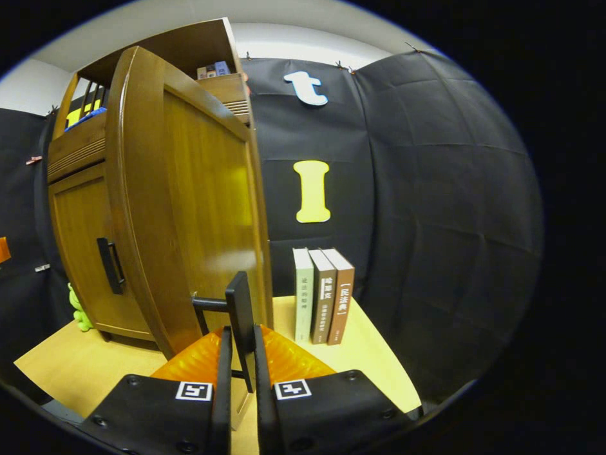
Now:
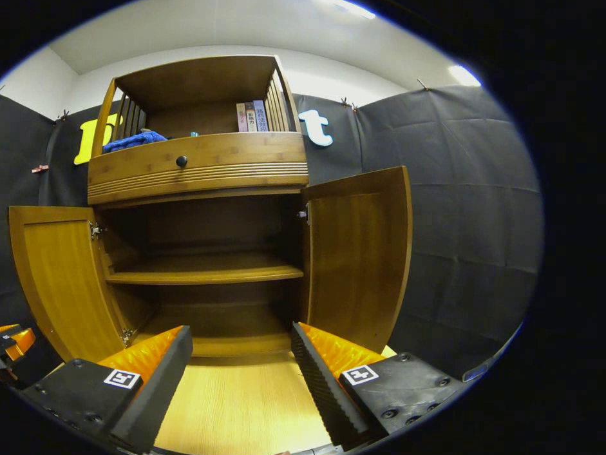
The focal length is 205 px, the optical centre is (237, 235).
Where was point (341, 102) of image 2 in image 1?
[336, 65]
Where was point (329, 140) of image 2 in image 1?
[323, 99]
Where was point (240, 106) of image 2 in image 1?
[201, 70]
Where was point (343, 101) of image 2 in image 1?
[338, 64]
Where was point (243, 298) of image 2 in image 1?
hidden
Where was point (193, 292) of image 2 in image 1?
hidden
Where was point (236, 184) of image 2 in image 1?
hidden
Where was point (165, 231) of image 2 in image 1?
hidden
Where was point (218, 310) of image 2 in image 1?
hidden
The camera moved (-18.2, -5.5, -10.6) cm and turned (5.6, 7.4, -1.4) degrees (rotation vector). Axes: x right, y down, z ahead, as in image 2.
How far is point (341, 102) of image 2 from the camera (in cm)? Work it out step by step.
In image 1: (336, 65)
Lens distortion: too large to triangulate
Depth by eye ≈ 95.8 cm
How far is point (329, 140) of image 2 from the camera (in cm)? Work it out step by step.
In image 1: (323, 99)
Lens distortion: too large to triangulate
Depth by eye ≈ 95.9 cm
